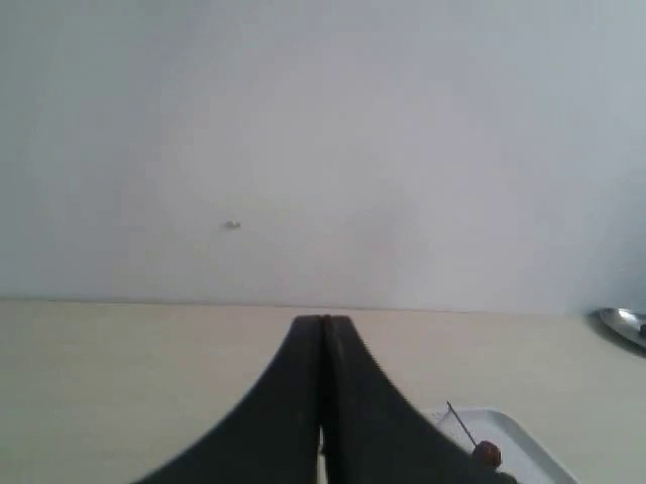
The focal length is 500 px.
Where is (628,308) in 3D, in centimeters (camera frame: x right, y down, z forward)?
(62.3, 18.0, 102.1)

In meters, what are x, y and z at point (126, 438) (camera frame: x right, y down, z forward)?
(-0.173, 0.194, 0.444)

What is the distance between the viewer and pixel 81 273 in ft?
2.098

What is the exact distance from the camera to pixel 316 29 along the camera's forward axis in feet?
1.988

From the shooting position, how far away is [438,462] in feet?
0.207

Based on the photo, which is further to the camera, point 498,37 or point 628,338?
point 628,338

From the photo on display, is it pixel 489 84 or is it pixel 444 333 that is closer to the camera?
pixel 489 84

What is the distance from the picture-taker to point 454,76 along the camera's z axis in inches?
27.10

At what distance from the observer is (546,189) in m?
0.824

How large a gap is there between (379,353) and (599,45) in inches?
21.79

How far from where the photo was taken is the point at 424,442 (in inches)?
2.69

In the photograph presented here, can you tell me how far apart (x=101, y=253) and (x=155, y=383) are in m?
0.201

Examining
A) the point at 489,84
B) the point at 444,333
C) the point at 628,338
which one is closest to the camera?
the point at 489,84

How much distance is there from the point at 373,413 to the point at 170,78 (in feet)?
1.866

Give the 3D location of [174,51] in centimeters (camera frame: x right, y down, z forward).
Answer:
(-16.8, -19.1, 56.9)

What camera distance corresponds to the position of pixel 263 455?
0.064 m

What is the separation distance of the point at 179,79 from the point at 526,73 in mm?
483

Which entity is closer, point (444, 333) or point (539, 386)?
point (539, 386)

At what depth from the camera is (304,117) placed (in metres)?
0.646

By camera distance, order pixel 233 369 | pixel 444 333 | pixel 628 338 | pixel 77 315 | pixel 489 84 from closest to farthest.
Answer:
pixel 233 369 → pixel 77 315 → pixel 489 84 → pixel 444 333 → pixel 628 338

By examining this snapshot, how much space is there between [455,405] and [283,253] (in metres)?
0.303

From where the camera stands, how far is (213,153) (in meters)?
0.629

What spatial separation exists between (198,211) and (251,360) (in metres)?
0.204
